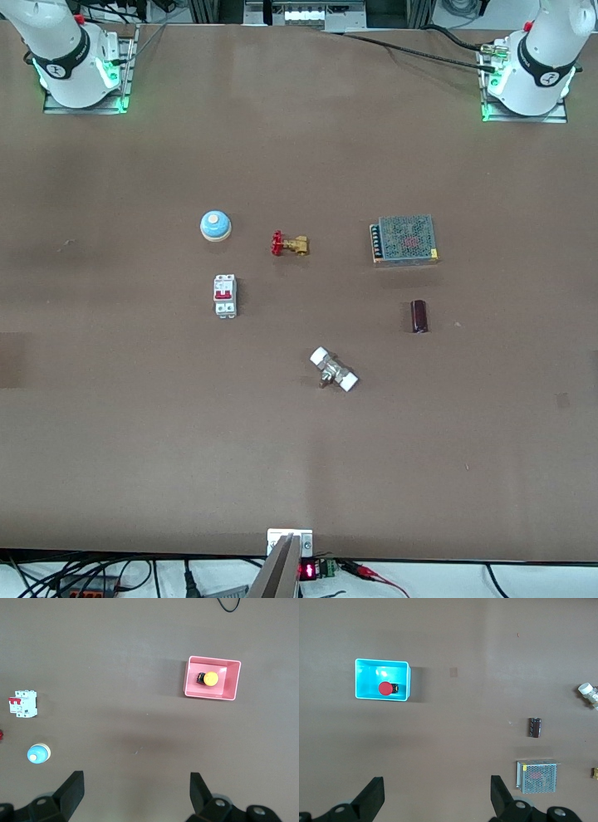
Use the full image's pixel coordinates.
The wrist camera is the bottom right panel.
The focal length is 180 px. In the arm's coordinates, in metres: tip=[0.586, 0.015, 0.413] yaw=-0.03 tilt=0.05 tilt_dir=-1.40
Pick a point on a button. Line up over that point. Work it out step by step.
Button: at (385, 688)
Where the gripper would land: (445, 712)
Offset right in the picture ~ -0.162 m
Offset up in the picture ~ 0.083 m
Picture right, in the arm's axes = (cos(yaw), sin(yaw)) = (cos(-0.03), sin(-0.03)) = (1.000, -0.030)
Picture up, in the arm's axes = (-sin(yaw), cos(yaw)) = (0.030, 1.000)
Move = offset right * picture right + offset up * picture up = -0.162 * (1.000, -0.030) + 0.083 * (0.030, 1.000) = (-0.160, 0.088) m
New position = tip + move = (0.586, 0.015) + (-0.160, 0.088) = (0.426, 0.103) m
Distance to move = sqrt((-0.160)**2 + 0.088**2) = 0.183 m
Lined up already (within 0.02 m)? 0.183 >= 0.02, so no
